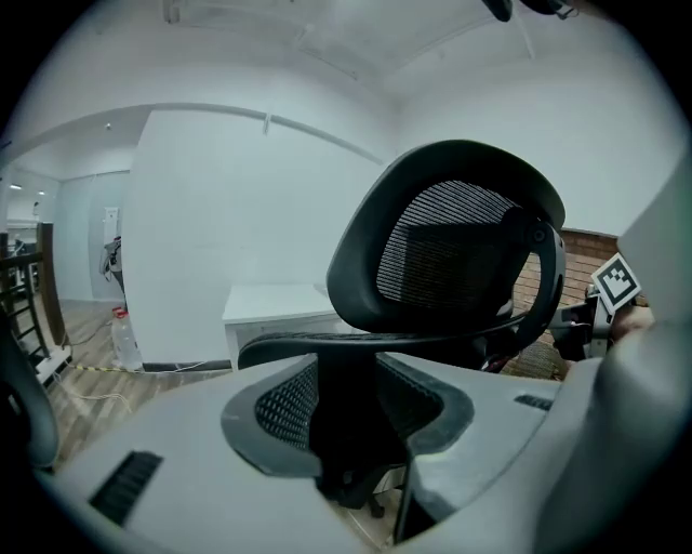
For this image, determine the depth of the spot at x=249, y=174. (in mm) 1024
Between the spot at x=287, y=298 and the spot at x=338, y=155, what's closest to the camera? spot at x=287, y=298
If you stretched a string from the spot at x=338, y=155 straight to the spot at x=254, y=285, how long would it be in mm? 1413
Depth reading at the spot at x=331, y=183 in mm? 1398
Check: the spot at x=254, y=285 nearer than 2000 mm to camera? yes
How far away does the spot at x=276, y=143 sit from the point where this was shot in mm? 1062
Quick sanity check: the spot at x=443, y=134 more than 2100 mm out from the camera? no
